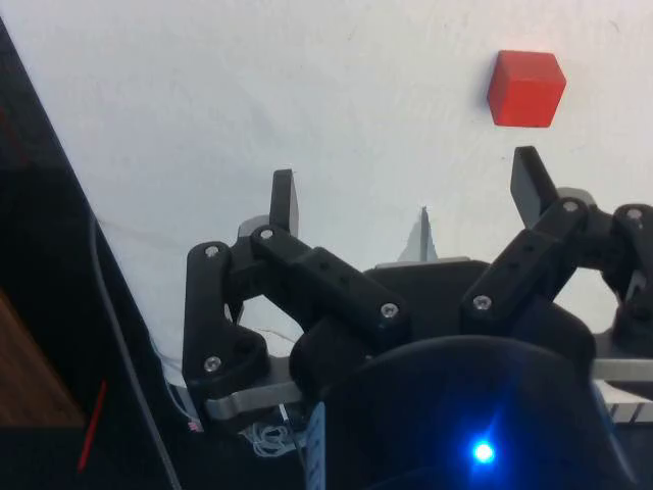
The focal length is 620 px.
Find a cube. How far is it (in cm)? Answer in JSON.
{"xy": [526, 88], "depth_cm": 53.5}
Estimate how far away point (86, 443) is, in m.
1.108
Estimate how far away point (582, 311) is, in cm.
83.1
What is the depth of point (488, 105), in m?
0.605
